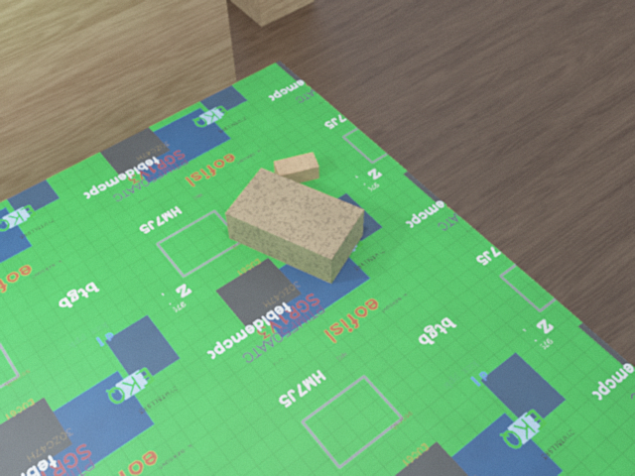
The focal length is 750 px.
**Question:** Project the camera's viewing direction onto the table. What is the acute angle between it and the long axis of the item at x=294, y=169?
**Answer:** 73 degrees

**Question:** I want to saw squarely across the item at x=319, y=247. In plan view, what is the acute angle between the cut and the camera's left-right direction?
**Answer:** 61 degrees

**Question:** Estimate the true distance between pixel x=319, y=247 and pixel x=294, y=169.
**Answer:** 176 millimetres

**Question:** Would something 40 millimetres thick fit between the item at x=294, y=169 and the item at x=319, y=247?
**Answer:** no

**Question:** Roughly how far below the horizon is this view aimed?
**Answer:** 53 degrees

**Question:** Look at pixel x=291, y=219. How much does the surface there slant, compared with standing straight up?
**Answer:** 90 degrees

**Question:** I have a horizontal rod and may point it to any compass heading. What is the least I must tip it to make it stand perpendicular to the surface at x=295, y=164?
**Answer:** 90 degrees

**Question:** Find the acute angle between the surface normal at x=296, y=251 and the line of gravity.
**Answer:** 90 degrees

